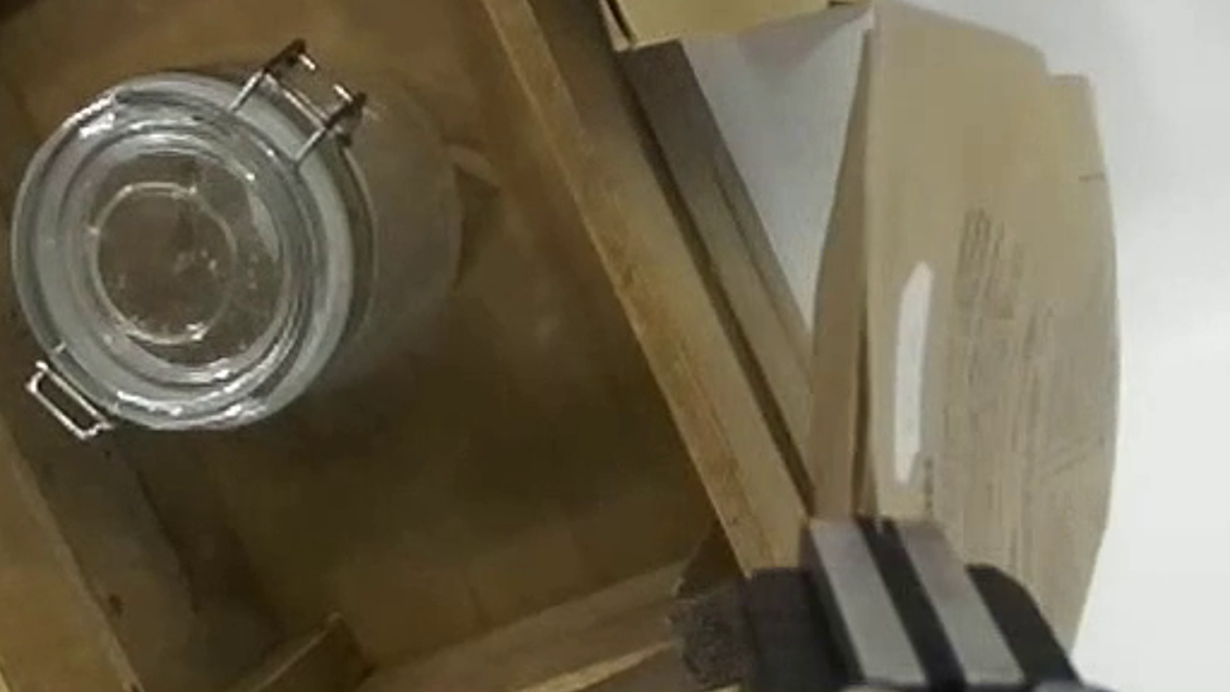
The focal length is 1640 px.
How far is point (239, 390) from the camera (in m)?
0.436
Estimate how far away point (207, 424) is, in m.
0.442
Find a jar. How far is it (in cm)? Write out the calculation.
Position in the image: (243, 200)
Edges: (17, 289), (456, 192)
Span in the image = sqrt((456 - 17)**2 + (289 - 192)**2) = 450 px
Physical span ~ 12.8 cm
Distance = focal length * physical span / span in the image = 1640 * 12.8 / 450 = 46.6 cm
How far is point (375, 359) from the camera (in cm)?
48.6
